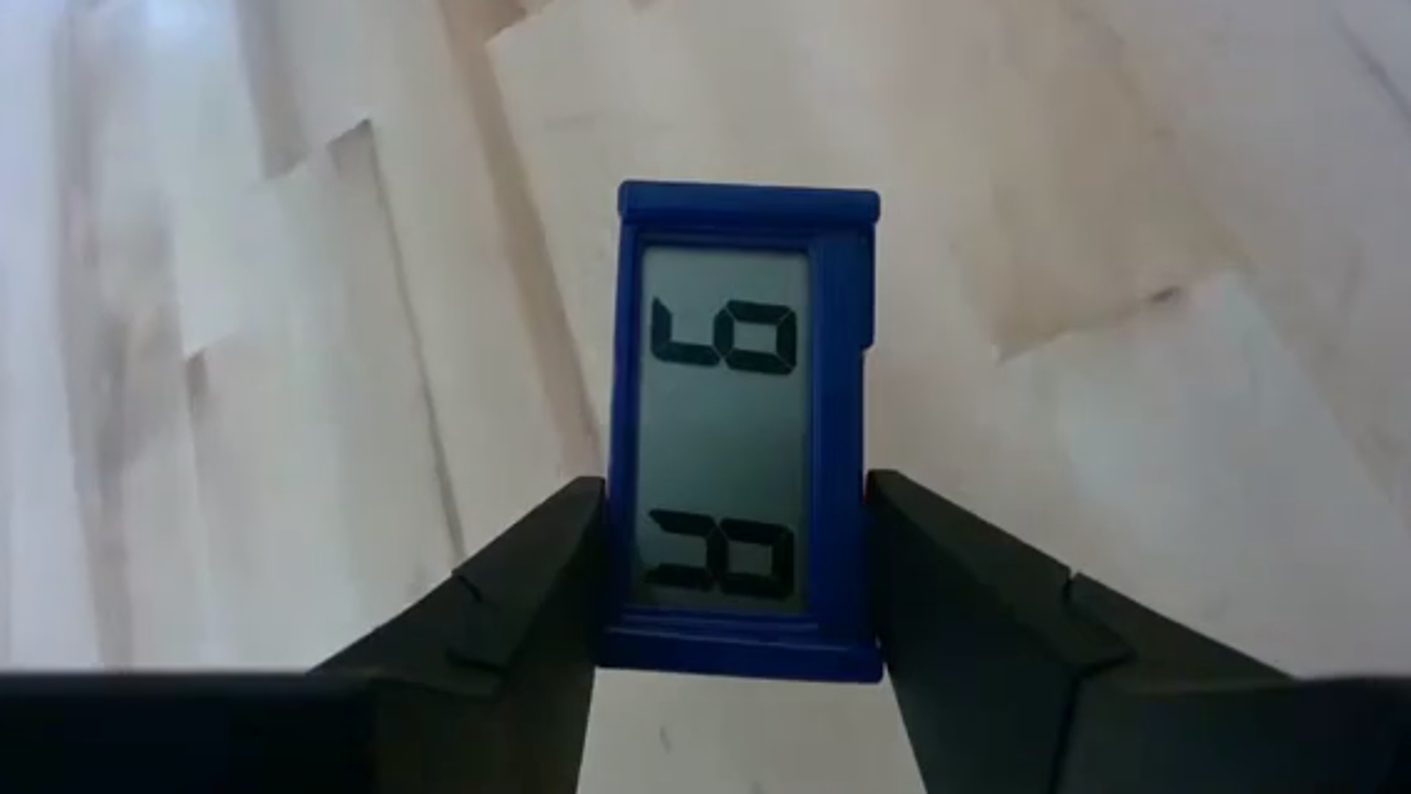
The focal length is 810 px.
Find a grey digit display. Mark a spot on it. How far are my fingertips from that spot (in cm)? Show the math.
Where the fingertips would meet: at (741, 503), depth ≈ 11.0 cm
Grey digit display: at (747, 380), depth ≈ 9.9 cm
Ahead = object depth - fingertip depth = 9.9 - 11.0 = -1.1 cm
Right of the fingertips ≈ 0.0 cm
Down from the fingertips ≈ -1.7 cm
Distance = sqrt(ahead^2 + right^2 + down^2) = sqrt((-1.1)^2 + 0.0^2 + (-1.7)^2) = 2.0 cm
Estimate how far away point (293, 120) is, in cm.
25.6
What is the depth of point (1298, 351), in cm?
13.9
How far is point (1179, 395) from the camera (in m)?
0.144
